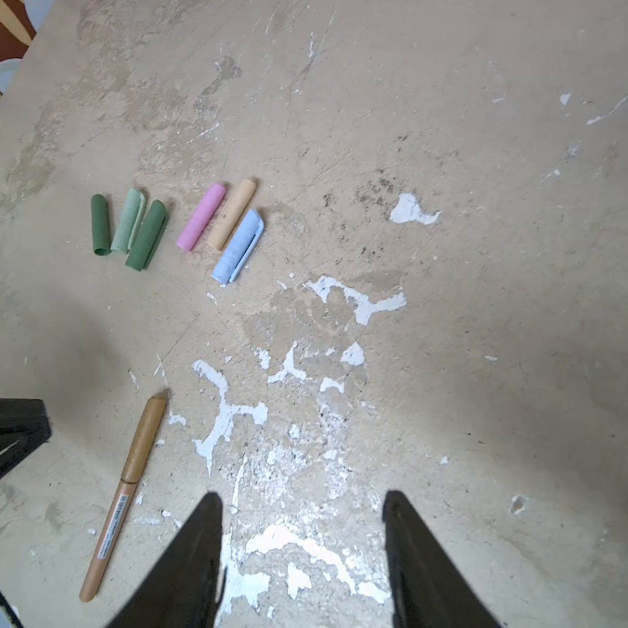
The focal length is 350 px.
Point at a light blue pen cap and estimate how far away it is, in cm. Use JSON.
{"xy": [249, 230], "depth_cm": 26.6}
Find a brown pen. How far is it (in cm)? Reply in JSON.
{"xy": [148, 424], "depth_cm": 25.6}
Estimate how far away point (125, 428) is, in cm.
27.5
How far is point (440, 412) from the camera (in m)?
0.202
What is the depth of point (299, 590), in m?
0.206
